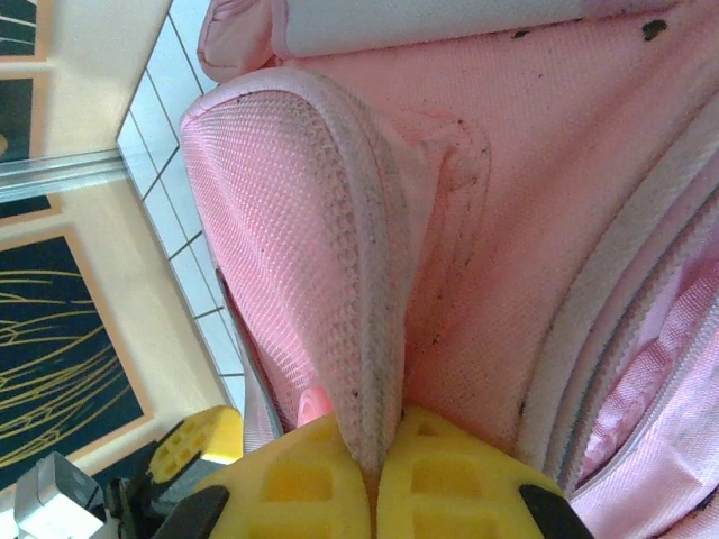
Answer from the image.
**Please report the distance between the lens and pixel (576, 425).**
0.078 meters.

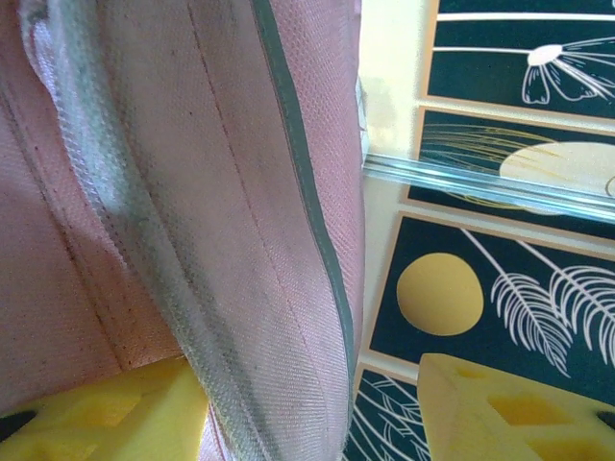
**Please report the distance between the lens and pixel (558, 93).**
0.525 meters.

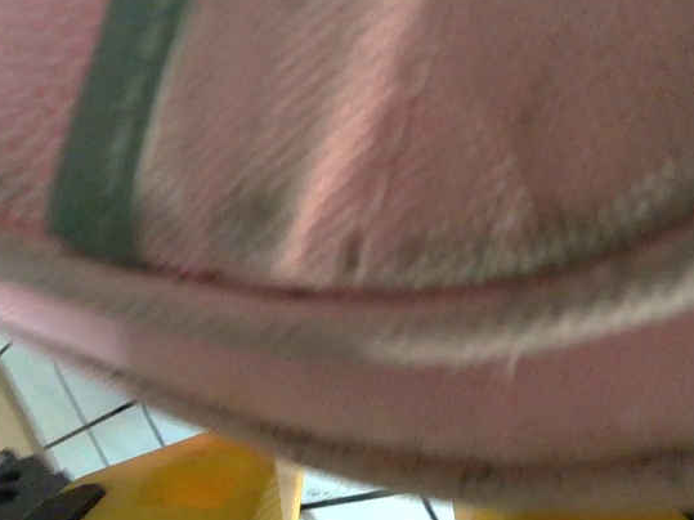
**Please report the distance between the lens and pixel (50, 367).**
0.441 meters.

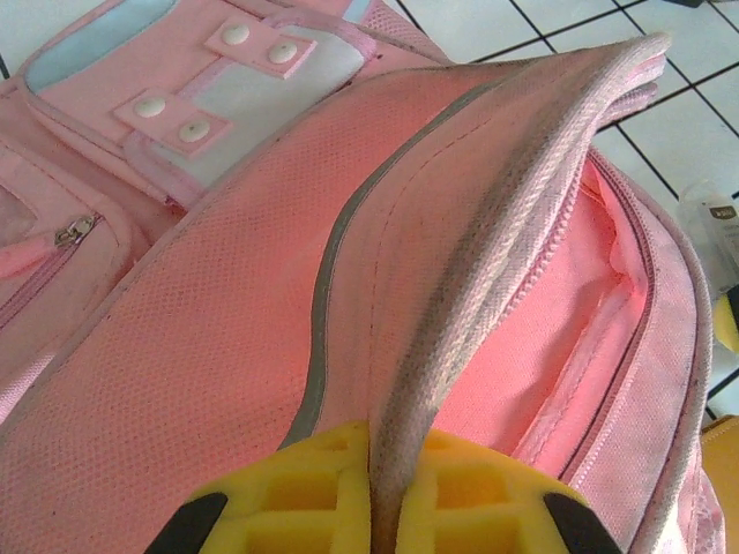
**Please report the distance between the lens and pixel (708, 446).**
0.271 meters.

